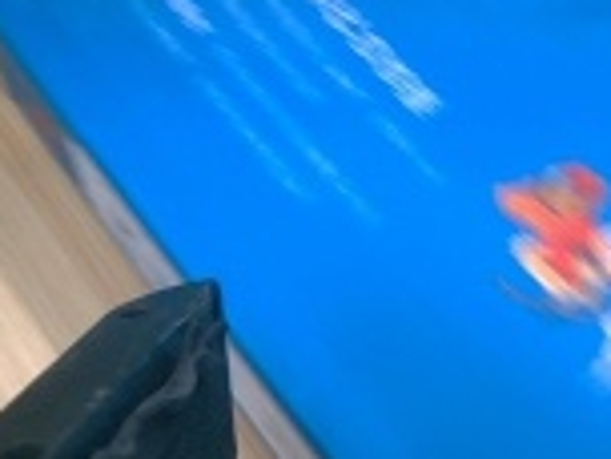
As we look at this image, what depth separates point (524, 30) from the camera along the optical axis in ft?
0.491

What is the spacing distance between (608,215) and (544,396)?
0.033m

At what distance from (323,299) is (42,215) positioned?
7.9 centimetres

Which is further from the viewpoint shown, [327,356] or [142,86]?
[142,86]

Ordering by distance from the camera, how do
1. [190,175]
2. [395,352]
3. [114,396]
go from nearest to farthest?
[114,396]
[395,352]
[190,175]

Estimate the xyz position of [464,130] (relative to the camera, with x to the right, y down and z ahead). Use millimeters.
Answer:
(26, -16, 140)

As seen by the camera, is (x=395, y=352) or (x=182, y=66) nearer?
(x=395, y=352)

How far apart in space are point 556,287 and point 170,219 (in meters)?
0.058

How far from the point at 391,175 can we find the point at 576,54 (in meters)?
0.041

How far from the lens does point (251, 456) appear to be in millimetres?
148

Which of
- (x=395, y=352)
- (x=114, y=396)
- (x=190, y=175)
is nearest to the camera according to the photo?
(x=114, y=396)

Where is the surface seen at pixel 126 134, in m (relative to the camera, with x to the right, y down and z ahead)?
(-0.027, -0.015, 0.148)

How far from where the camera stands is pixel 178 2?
6.33 inches

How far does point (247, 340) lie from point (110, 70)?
0.058m

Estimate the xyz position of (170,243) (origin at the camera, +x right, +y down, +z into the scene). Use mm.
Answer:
(-19, 2, 135)

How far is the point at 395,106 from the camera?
0.144 metres

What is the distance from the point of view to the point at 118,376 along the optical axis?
0.243 feet

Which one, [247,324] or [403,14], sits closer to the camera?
[247,324]

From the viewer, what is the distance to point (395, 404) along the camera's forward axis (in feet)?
0.376

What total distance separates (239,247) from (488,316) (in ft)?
0.125

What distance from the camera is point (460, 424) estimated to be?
0.111m

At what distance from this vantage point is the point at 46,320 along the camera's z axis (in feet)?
0.553

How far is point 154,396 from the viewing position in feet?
0.253
